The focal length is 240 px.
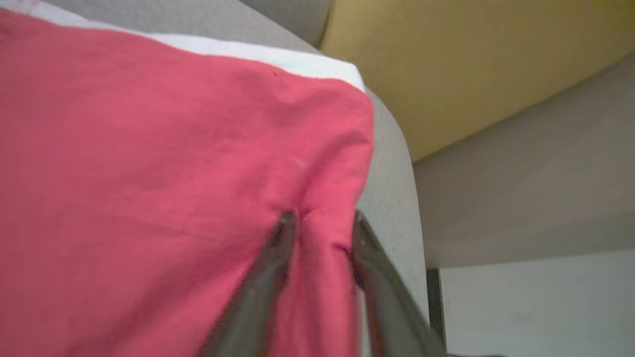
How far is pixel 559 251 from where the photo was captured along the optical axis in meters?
0.453

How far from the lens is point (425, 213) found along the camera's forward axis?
515 mm

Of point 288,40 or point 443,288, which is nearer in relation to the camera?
point 288,40

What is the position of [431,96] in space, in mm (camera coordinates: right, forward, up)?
(173, 369, 155)

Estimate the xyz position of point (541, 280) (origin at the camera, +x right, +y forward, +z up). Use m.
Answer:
(0.488, 0.514, -0.180)

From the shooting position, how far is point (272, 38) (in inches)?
8.81

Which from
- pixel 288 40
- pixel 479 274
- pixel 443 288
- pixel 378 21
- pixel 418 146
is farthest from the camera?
pixel 443 288

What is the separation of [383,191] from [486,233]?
30.4 centimetres

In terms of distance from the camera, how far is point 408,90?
36.5 cm

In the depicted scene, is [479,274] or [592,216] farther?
[479,274]

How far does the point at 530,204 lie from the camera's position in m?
0.370

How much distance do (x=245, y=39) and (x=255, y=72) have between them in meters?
0.049

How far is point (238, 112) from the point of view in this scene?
16.2 centimetres

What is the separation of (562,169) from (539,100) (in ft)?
0.363

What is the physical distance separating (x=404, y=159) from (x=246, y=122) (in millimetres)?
193

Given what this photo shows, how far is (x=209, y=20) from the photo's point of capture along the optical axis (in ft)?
0.590

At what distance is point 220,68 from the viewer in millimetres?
163

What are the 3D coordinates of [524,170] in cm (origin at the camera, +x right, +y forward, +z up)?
(33.4, 38.6, 4.5)

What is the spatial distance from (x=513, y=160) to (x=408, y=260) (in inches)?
12.97

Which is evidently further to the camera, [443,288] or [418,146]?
[443,288]

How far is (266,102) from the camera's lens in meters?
0.172

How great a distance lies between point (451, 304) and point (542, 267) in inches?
9.25

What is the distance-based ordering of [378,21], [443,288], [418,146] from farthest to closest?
1. [443,288]
2. [418,146]
3. [378,21]
